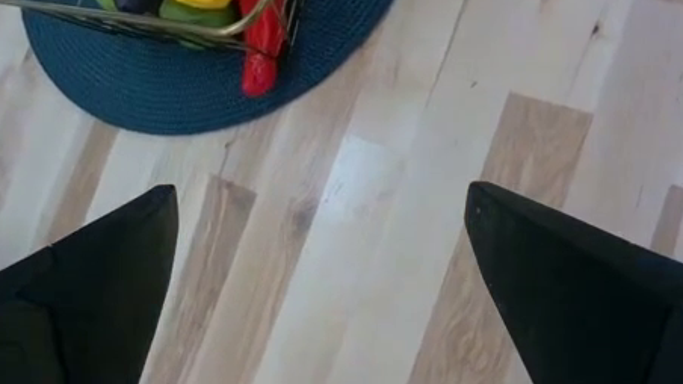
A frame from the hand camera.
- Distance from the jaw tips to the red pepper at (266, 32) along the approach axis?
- In the gripper's forward direction, the gap from the tips to the red pepper at (266, 32) measures 8.9 in.
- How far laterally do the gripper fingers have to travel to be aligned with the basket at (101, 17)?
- Seen from the wrist camera, the basket at (101, 17) is offset from the fingertips by 4.6 in to the left.
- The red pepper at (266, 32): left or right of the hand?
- With respect to the fingers, the red pepper at (266, 32) is located on the left.
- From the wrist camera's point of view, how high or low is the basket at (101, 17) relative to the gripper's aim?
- Looking through the wrist camera, the vertical separation between the gripper's forward line and the basket at (101, 17) is 0.5 in up.
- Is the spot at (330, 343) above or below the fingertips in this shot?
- In the shot, the spot at (330, 343) is below the fingertips.
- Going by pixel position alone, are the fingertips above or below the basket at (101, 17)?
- In the image, the fingertips are below the basket at (101, 17).
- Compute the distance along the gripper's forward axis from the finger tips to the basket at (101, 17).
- Looking down the gripper's axis, the fingertips are behind the basket at (101, 17) by 8.0 in.
